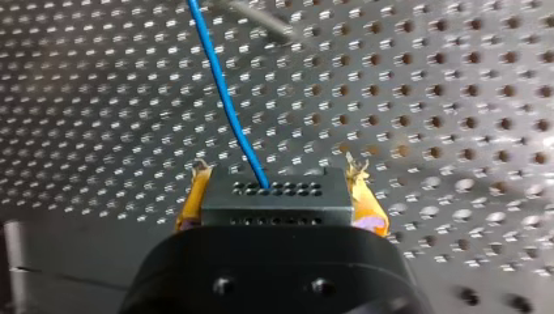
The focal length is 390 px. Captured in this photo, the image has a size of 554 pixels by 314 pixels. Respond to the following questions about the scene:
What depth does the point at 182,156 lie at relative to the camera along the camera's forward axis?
0.32 meters

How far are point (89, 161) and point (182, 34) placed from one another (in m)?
0.15

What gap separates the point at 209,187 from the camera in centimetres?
11.6

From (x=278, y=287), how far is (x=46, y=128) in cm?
36.9

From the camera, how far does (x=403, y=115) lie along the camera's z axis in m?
0.27

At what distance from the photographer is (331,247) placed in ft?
0.27

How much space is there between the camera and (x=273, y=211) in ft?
0.35

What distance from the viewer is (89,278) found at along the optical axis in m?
0.40

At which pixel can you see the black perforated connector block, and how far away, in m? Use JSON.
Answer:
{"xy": [275, 203], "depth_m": 0.108}

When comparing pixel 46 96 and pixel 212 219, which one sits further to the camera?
pixel 46 96

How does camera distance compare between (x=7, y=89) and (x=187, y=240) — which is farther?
(x=7, y=89)

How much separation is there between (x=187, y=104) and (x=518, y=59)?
0.23 meters

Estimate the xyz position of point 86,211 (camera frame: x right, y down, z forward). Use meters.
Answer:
(-0.187, 0.042, 0.386)

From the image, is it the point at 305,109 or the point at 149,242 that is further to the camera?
the point at 149,242

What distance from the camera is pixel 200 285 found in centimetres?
7.4

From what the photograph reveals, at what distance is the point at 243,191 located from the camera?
0.11 m

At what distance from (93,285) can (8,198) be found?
133 mm

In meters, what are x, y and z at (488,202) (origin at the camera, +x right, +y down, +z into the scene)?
(0.142, 0.023, 0.268)
